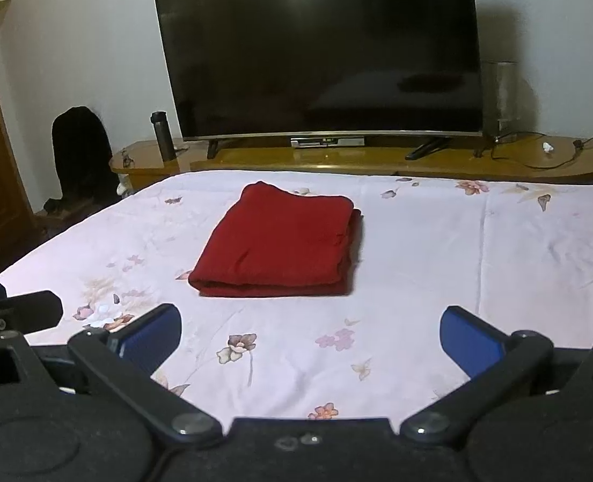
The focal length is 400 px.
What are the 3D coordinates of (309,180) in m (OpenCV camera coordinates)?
(0.028, -0.130, 0.856)

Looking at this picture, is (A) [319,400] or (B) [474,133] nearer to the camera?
(A) [319,400]

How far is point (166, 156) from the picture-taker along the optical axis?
154.6cm

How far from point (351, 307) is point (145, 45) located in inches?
73.77

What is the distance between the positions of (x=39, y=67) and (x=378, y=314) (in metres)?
2.852

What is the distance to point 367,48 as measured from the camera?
1.101 meters

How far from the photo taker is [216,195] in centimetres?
87.6

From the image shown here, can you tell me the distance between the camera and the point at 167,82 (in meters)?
1.822

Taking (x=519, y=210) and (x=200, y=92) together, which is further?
(x=200, y=92)

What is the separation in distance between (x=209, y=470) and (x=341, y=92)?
1271 mm

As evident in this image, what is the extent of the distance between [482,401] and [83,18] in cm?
256.4

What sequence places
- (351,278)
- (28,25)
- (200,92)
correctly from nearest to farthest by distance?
(351,278) < (200,92) < (28,25)

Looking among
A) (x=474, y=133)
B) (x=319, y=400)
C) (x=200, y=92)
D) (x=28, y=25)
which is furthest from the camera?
(x=28, y=25)

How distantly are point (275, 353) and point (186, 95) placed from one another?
4.216 feet

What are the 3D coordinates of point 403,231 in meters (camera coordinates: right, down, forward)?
(0.171, -0.014, 0.628)

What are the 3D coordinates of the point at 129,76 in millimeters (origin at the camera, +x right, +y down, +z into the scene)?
(-914, -876, 1901)

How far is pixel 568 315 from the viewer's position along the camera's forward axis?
0.386 metres

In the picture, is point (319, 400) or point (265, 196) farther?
point (265, 196)

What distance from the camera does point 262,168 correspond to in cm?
130.8

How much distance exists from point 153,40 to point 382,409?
1.977 metres

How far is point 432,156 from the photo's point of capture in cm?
113.8

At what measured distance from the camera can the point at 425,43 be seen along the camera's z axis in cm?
102.2

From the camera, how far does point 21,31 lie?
2107 mm
